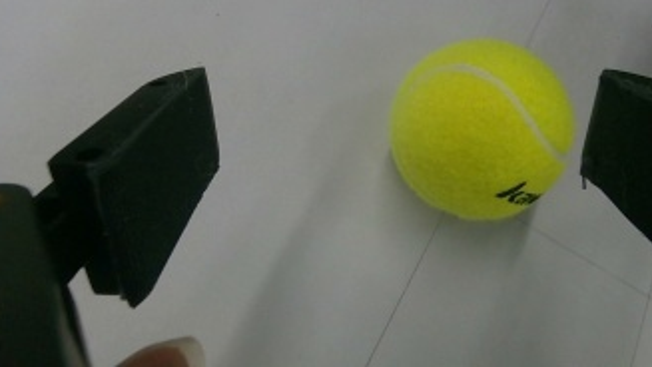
grip width for the tennis ball - 0.060 meters.
the tennis ball camera range - 0.132 meters.
